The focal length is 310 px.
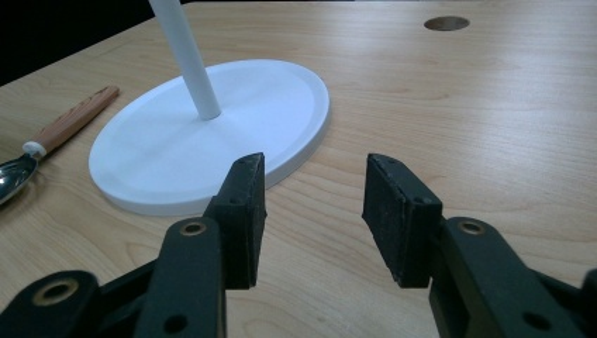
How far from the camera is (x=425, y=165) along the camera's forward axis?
0.20 m

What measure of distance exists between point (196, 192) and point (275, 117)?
0.09 m

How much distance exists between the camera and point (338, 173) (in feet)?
0.68

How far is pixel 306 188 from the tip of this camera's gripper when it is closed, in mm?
88

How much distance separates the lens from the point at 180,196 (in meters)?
0.20

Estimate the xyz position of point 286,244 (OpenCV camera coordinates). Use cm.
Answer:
(-0.6, 4.2, 17.1)

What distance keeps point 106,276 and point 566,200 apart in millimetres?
258

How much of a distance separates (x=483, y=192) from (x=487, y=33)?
0.787ft

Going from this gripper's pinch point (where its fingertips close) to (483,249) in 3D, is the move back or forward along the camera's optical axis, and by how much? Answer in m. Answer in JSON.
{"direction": "back", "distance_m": 0.050}

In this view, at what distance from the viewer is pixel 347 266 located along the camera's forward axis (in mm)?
156

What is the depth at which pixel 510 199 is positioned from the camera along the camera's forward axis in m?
0.17

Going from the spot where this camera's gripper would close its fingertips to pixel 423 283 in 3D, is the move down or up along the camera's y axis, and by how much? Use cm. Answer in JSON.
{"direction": "down", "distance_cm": 2.4}

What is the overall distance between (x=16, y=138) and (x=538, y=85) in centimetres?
49.6

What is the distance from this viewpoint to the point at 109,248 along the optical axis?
0.621 feet

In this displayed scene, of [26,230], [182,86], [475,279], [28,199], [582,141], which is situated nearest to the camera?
[475,279]

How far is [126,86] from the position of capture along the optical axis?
1.229 ft

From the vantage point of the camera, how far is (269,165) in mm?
207

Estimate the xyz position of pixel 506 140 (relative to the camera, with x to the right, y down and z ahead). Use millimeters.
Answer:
(139, -19, 203)

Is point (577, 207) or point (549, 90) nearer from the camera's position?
point (577, 207)

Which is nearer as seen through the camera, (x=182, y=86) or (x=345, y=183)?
(x=345, y=183)

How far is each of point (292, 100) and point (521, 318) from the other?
0.778ft

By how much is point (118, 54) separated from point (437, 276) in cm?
54.9

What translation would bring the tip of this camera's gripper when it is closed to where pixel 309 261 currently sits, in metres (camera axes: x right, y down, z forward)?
(-0.003, 0.042, 0.049)

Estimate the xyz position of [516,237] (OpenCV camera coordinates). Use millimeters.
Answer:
(110, 34, 152)

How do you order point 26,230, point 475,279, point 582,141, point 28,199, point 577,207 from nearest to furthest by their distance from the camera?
point 475,279, point 577,207, point 582,141, point 26,230, point 28,199

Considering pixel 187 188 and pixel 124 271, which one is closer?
pixel 124 271

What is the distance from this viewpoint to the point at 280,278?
157 mm
